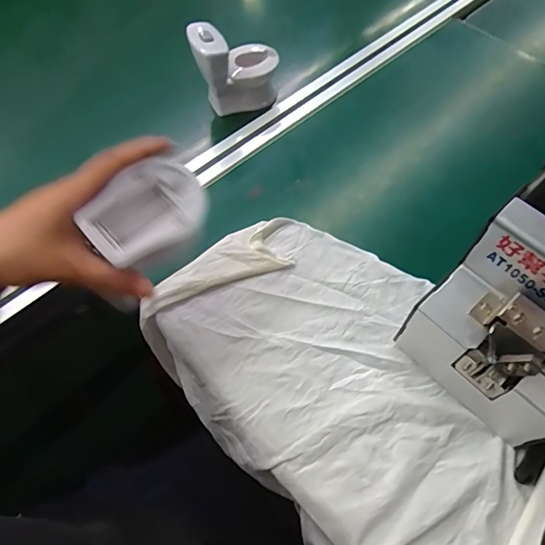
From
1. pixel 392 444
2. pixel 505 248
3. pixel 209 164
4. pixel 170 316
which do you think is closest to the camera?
pixel 505 248

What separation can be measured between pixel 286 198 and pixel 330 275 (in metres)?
0.109

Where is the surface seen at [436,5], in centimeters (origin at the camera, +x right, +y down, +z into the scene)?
(24.5, -39.8, 64.8)

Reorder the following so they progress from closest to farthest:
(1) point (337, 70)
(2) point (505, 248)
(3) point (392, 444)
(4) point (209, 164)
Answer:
(2) point (505, 248) < (3) point (392, 444) < (4) point (209, 164) < (1) point (337, 70)

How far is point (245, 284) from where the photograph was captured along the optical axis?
0.429 meters

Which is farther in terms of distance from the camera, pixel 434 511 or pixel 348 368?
pixel 348 368

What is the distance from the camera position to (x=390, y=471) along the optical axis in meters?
0.346

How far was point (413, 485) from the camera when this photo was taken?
33.9cm

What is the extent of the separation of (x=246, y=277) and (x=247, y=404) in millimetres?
123

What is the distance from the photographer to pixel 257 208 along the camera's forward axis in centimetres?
47.4

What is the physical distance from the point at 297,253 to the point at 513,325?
0.690 ft

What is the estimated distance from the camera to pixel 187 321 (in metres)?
0.411

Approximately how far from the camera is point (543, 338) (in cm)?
29.2

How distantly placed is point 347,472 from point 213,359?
147mm

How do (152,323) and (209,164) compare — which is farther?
(209,164)

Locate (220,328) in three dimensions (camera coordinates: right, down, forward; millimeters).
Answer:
(-49, 53, 409)

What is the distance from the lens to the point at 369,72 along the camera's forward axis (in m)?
0.580

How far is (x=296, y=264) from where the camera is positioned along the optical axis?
1.442 ft

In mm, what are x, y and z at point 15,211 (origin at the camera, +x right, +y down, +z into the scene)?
(-167, -40, 282)

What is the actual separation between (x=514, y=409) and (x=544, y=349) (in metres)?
0.089

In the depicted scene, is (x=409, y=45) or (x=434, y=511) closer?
(x=434, y=511)

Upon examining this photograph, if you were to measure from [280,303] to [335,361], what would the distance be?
76 millimetres

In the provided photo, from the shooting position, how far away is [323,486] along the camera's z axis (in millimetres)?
344
